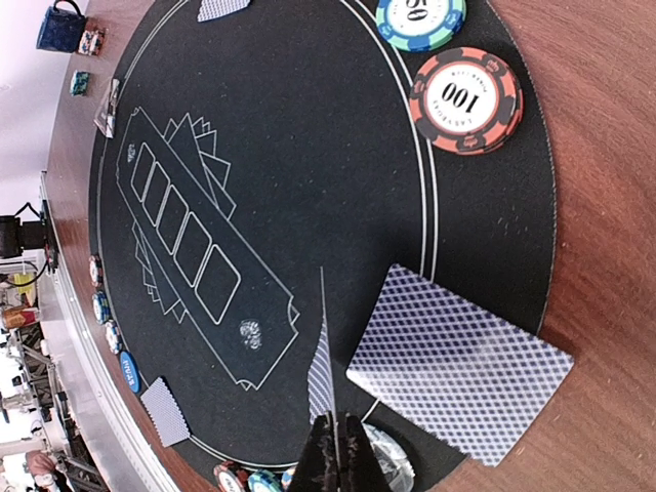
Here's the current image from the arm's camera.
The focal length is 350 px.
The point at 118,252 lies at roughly 31.9 centimeters from the camera.
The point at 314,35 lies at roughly 16.1 centimeters from the camera.
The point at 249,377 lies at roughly 20.7 centimeters from the camera.
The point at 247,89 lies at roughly 19.1 centimeters from the camera.
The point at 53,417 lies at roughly 82.6 centimeters from the camera.
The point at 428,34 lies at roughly 12.1 centimeters from the camera.
